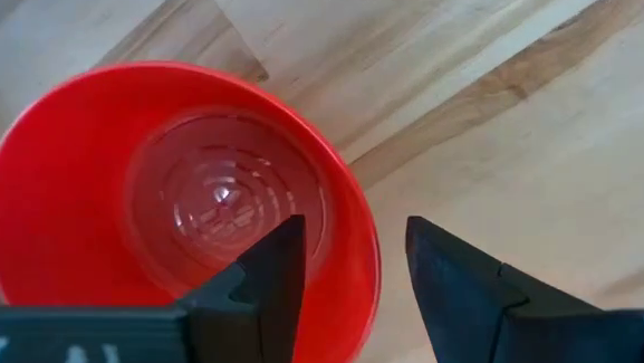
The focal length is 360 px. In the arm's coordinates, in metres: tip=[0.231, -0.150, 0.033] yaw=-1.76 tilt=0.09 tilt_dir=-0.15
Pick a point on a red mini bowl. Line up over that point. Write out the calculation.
Red mini bowl: pixel (159, 161)
Where the gripper would land: (354, 195)
Error right in the image ≈ -0.080 m
Error up in the image ≈ 0.013 m
Image right, in the arm's axes = (cos(yaw), sin(yaw)) = (cos(-1.76), sin(-1.76)) = (-0.188, -0.982)
Image up, in the arm's axes = (-sin(yaw), cos(yaw)) = (0.982, -0.188)
Move = error right × image right + error up × image up = -0.080 × (-0.188, -0.982) + 0.013 × (0.982, -0.188) = (0.028, 0.076) m
New position = tip + move = (0.231, -0.150) + (0.028, 0.076) = (0.259, -0.074) m
Length of the move = √(0.028² + 0.076²) = 0.081 m
Already lined up (within 0.02 m)? 0.081 ≥ 0.02, so no
